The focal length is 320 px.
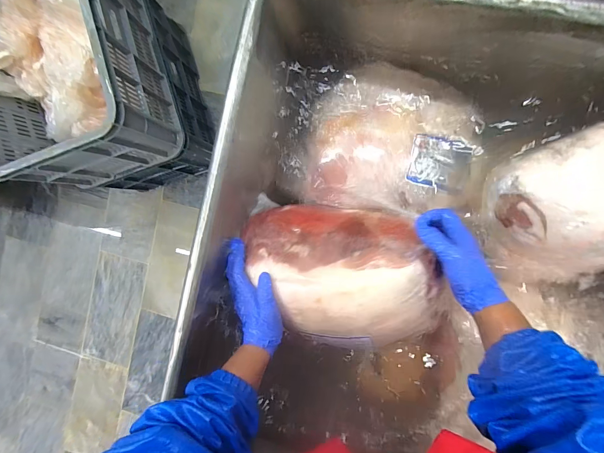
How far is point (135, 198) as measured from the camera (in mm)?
1192

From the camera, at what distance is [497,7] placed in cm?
34.2

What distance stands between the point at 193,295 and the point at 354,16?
40.7cm

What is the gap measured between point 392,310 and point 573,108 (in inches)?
14.37

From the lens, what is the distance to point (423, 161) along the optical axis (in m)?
0.496

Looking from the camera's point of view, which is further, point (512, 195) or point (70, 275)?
point (70, 275)

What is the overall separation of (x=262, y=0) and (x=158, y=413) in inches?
18.27

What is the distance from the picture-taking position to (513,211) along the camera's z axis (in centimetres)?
42.5

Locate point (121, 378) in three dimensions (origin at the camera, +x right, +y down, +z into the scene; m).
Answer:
(-0.692, 0.585, 1.234)

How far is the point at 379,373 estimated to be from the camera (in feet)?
1.536

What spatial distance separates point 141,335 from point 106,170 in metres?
0.681

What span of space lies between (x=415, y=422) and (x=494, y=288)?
0.861 feet

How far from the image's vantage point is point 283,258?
434mm

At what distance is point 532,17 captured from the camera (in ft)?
1.125

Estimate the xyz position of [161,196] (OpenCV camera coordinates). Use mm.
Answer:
(-500, -106, 1139)

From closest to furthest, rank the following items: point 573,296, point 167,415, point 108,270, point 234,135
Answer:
point 167,415
point 234,135
point 573,296
point 108,270

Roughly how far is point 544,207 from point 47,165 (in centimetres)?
89.7

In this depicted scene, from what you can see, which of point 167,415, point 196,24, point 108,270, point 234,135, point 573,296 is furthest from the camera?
point 108,270

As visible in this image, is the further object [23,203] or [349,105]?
[23,203]

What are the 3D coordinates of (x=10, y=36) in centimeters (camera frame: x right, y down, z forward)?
(-62.0, -40.5, 68.3)

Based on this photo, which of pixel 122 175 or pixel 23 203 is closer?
pixel 122 175

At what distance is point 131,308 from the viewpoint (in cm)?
120.2

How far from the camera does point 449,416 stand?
18.03 inches
